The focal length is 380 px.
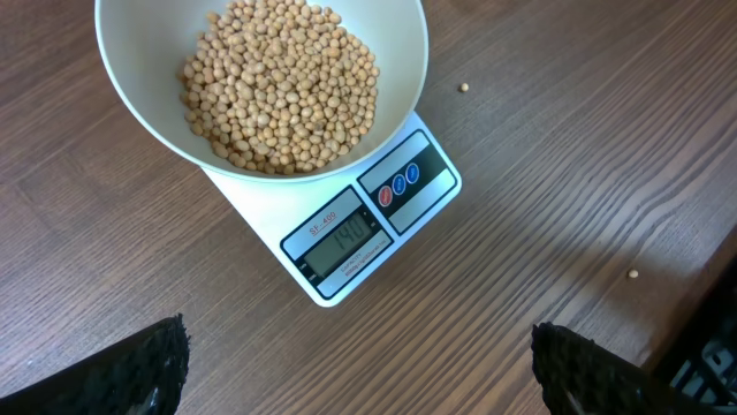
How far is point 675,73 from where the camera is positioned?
0.39m

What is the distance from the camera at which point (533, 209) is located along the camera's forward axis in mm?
335

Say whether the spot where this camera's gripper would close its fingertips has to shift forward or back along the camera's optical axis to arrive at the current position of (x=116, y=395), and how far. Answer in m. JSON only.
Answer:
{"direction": "back", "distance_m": 0.024}

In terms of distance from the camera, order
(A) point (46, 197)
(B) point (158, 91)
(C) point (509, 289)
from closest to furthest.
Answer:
(B) point (158, 91)
(A) point (46, 197)
(C) point (509, 289)

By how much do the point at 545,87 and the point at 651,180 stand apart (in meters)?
0.14

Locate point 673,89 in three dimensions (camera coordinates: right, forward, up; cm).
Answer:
(32.1, 39.1, 12.6)

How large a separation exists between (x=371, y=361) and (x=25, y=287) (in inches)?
9.39

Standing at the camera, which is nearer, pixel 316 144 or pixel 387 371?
pixel 316 144

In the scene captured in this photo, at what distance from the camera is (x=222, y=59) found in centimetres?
23.2

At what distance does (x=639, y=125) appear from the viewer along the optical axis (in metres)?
0.37

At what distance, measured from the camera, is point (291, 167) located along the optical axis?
0.23 meters

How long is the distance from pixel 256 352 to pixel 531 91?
1.069 feet

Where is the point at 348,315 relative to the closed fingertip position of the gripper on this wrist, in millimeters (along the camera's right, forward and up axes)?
(-15, 191, -48)

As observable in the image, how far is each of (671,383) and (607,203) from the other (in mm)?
167

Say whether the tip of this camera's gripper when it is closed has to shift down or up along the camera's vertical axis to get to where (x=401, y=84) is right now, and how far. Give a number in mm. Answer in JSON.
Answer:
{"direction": "up", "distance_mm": 109}

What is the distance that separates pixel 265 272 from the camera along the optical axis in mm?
276

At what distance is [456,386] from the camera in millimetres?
299

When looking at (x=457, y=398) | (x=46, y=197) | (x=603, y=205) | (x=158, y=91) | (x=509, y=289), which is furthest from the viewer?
(x=603, y=205)

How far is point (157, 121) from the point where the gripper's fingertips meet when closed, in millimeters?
160

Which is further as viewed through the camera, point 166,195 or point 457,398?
point 457,398

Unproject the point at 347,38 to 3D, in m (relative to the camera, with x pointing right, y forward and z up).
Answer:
(-0.016, 0.258, 0.118)

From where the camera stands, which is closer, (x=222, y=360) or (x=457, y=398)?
(x=222, y=360)

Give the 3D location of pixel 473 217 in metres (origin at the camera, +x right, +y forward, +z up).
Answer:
(0.089, 0.320, -0.008)

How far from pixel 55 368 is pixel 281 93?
0.23 metres

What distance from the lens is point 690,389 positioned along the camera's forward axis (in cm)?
32.5

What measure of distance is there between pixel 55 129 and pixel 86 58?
0.183 ft

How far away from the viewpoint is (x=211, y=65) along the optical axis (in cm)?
23.1
